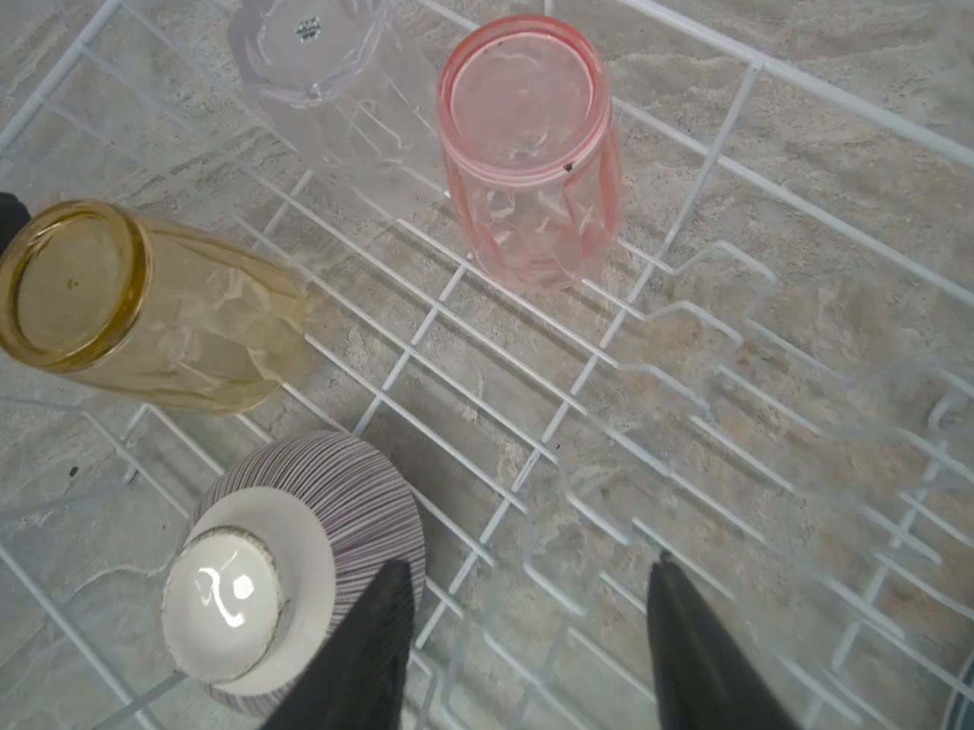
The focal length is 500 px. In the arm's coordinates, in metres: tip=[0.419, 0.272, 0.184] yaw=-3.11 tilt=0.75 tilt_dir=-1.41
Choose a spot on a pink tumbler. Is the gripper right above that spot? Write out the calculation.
Pink tumbler: at (525, 97)
Where the gripper would land: (565, 505)
Offset right in the image ≈ -0.005 m
Offset up in the image ≈ 0.137 m
Image right, in the arm's axes = (cos(yaw), sin(yaw)) = (cos(-3.11), sin(-3.11)) = (-1.000, -0.032)
Image up, in the arm's axes = (-sin(yaw), cos(yaw)) = (0.032, -1.000)
Move = offset right * image right + offset up * image up = -0.005 * (-1.000, -0.032) + 0.137 * (0.032, -1.000) = (0.009, -0.137) m
Goal = tip + move = (0.419, 0.272) + (0.009, -0.137) = (0.428, 0.135) m
Distance to move = sqrt(0.009^2 + (-0.137)^2) = 0.137 m
Lined up (within 0.02 m)? 0.137 >= 0.02, so no
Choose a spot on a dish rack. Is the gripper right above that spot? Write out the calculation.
Dish rack: at (705, 409)
Where the gripper would land: (565, 505)
Offset right in the image ≈ 0.072 m
Offset up in the image ≈ 0.043 m
Image right, in the arm's axes = (cos(yaw), sin(yaw)) = (cos(-3.11), sin(-3.11)) = (-1.000, -0.032)
Image up, in the arm's axes = (-sin(yaw), cos(yaw)) = (0.032, -1.000)
Move = offset right * image right + offset up * image up = 0.072 * (-1.000, -0.032) + 0.043 * (0.032, -1.000) = (-0.071, -0.045) m
Goal = tip + move = (0.419, 0.272) + (-0.071, -0.045) = (0.348, 0.227) m
Distance to move = sqrt((-0.071)^2 + (-0.045)^2) = 0.084 m
Lined up (within 0.02 m)? 0.084 >= 0.02, so no
